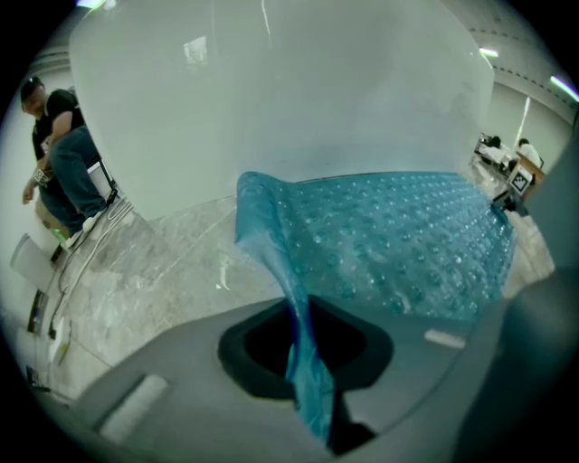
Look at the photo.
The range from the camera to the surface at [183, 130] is 7.0 inches.
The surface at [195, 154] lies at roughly 8.5 inches from the camera.
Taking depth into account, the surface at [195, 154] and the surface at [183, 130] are 2.1 inches apart.
